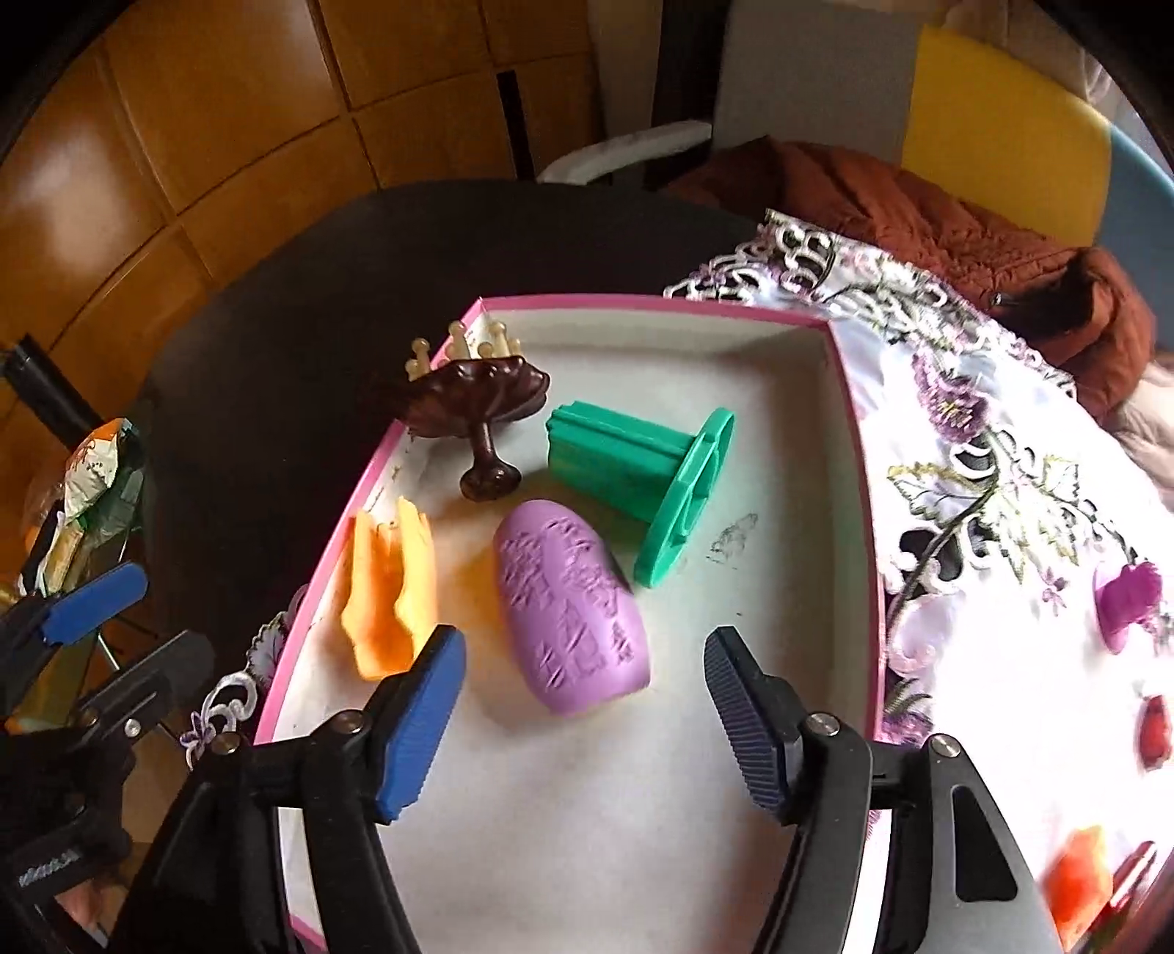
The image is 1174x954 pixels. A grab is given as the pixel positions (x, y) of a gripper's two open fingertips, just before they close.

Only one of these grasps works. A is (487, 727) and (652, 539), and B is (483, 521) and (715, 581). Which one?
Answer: B

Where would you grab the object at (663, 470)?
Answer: [[498, 517], [699, 583]]

